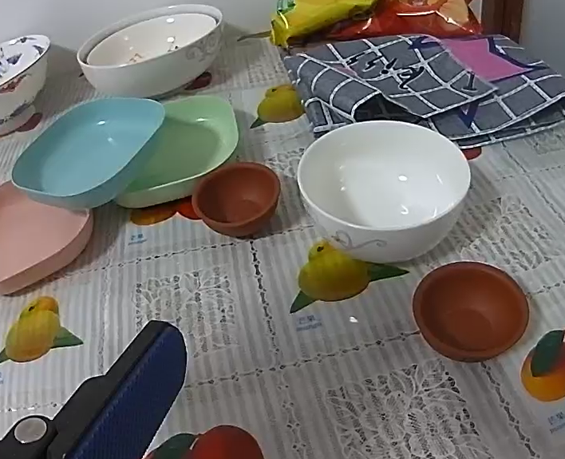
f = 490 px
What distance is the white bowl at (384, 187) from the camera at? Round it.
39 centimeters

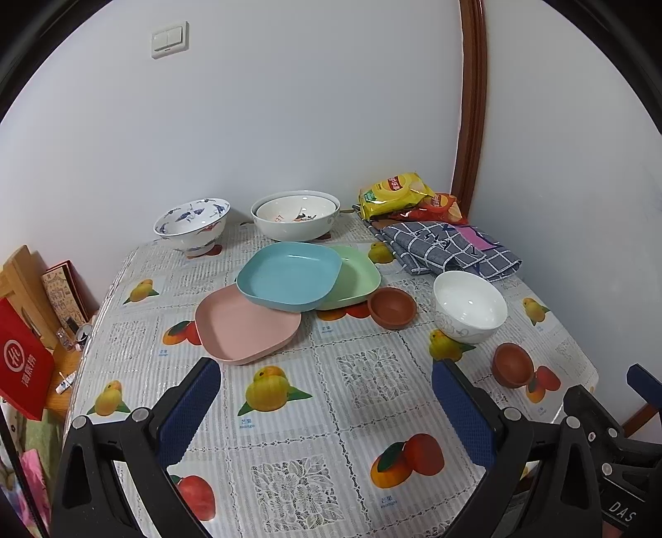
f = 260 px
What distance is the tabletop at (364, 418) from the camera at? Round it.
25 centimeters

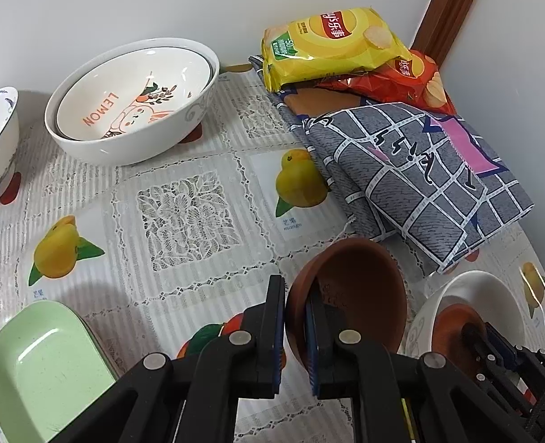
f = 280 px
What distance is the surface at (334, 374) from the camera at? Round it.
7 centimeters

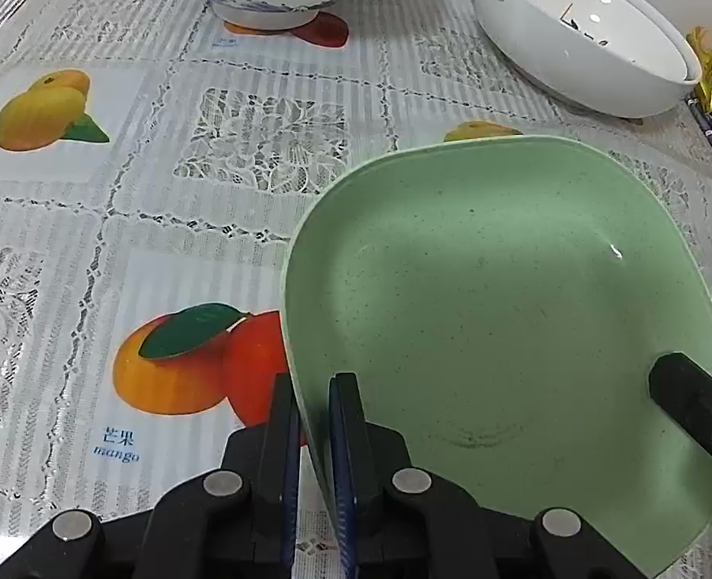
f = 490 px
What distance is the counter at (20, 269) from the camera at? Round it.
17 centimeters

